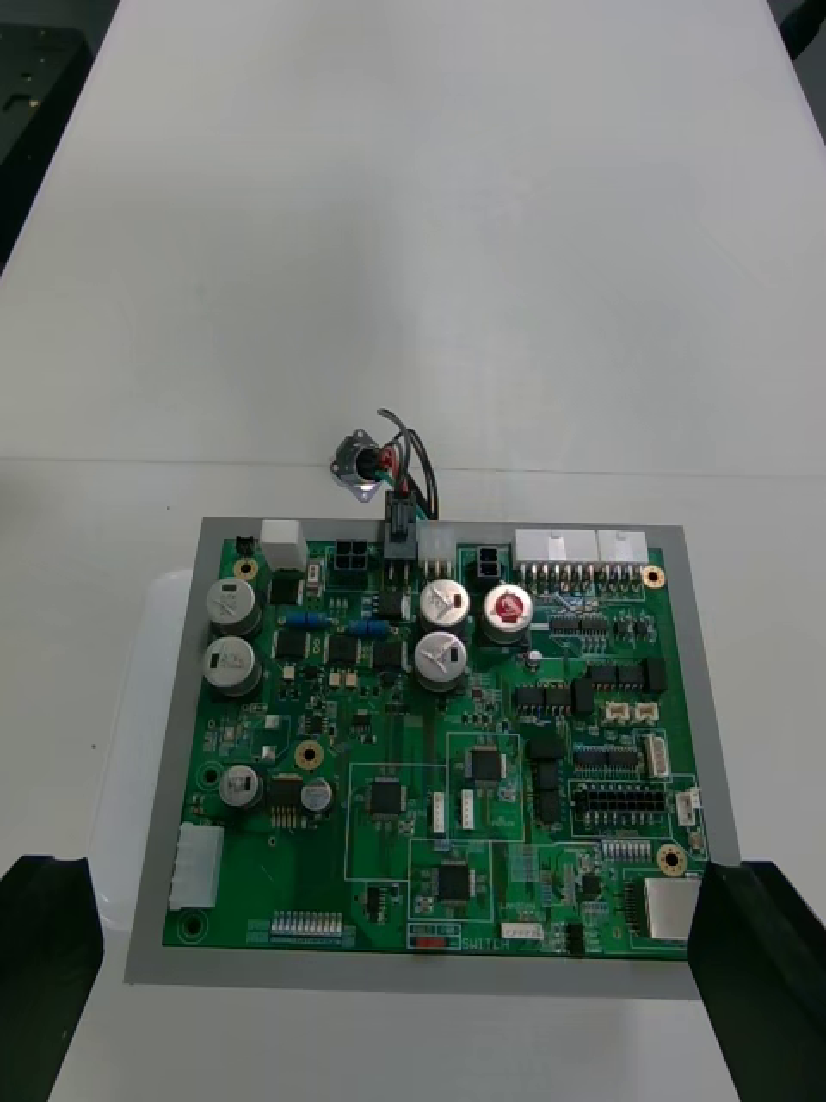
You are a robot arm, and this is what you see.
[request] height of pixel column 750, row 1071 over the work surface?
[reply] around 26.7 centimetres
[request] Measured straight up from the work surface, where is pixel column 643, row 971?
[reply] around 13.4 centimetres
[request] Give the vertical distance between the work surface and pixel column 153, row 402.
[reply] around 0.0 centimetres
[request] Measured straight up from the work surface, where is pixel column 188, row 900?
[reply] around 14.1 centimetres
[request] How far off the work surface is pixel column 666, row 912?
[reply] around 14.8 centimetres
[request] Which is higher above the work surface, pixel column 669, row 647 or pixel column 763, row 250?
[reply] pixel column 669, row 647
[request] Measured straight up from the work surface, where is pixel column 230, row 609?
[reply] around 15.4 centimetres
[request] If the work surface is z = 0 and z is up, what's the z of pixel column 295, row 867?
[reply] around 13.5 centimetres
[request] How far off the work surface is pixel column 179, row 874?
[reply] around 14.2 centimetres
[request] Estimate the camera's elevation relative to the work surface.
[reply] around 37.5 centimetres
